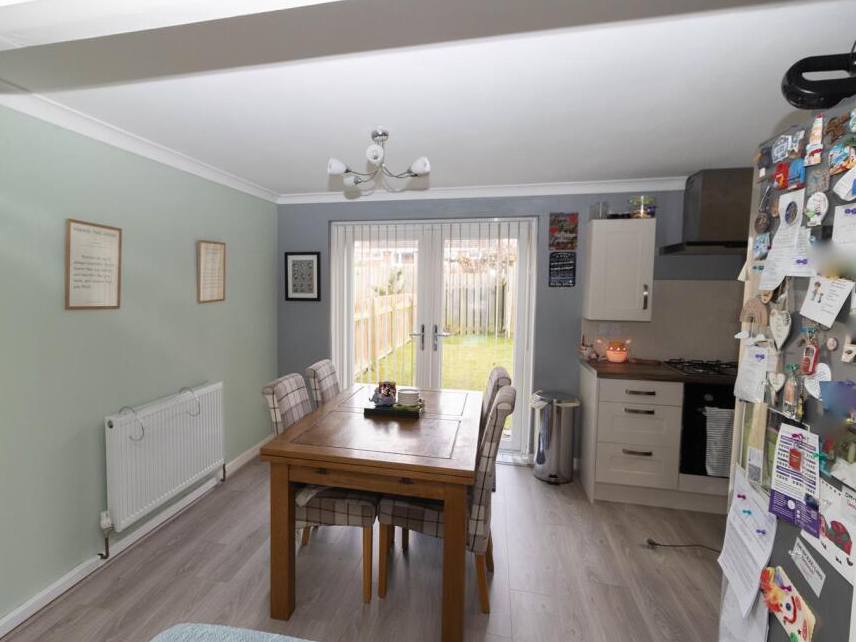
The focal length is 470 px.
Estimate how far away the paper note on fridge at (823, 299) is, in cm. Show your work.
Opposite edges: (845, 279), (822, 326)
Real span ≈ 11.6 cm
Apparent span = √((845 - 822)² + (326 - 279)²) = 52 px
Distance = focal length · real span / apparent span = 470 · 11.6 / 52 = 104.8 cm
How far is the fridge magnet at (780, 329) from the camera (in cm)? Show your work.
Opposite edges: (779, 310), (779, 349)
Real span ≈ 10.1 cm
Apparent span = 349 - 310 = 39 px
Distance = focal length · real span / apparent span = 470 · 10.1 / 39 = 121.7 cm
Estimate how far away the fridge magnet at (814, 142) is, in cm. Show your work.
Opposite edges: (818, 113), (812, 165)
Real span ≈ 12.2 cm
Apparent span = √((818 - 812)² + (165 - 113)²) = 52 px
Distance = focal length · real span / apparent span = 470 · 12.2 / 52 = 110.3 cm
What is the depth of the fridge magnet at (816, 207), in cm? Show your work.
Opposite edges: (816, 191), (816, 226)
Real span ≈ 8.0 cm
Apparent span = 226 - 191 = 35 px
Distance = focal length · real span / apparent span = 470 · 8.0 / 35 = 107.4 cm
